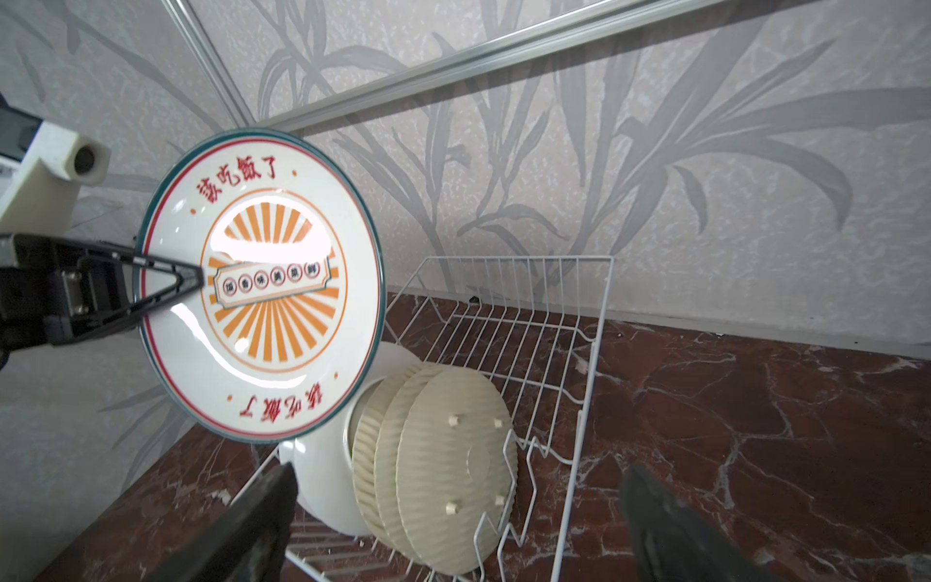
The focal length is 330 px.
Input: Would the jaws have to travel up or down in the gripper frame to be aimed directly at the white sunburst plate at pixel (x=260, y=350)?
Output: down
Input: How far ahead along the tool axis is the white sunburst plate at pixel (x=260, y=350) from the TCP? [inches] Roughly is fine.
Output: 5 in
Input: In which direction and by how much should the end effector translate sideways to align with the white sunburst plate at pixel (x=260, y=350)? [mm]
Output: left: 146 mm
